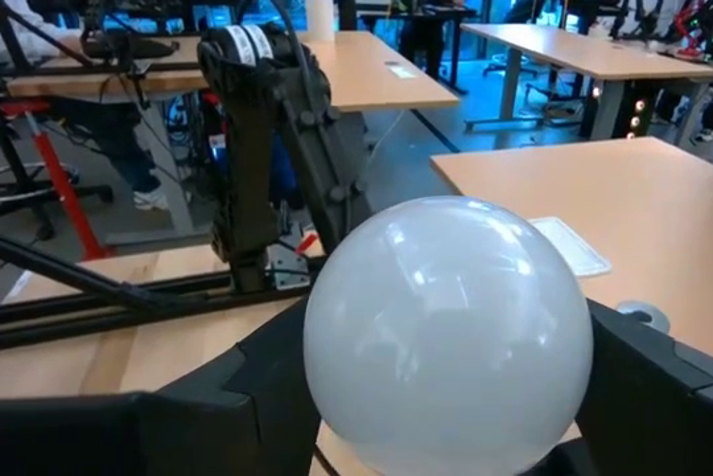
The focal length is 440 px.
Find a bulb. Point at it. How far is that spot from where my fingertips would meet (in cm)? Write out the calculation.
Where the fingertips would meet: at (457, 311), depth ≈ 10.9 cm
Bulb: at (448, 335), depth ≈ 7.2 cm
Ahead = object depth - fingertip depth = 7.2 - 10.9 = -3.7 cm
Right of the fingertips ≈ -0.5 cm
Down from the fingertips ≈ -0.2 cm
Straight-line distance = √(ahead² + right² + down²) = √((-3.7)² + (-0.5)² + (-0.2)²) = 3.7 cm
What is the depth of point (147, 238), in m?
2.166
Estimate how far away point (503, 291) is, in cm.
7.5
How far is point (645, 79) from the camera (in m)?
2.626
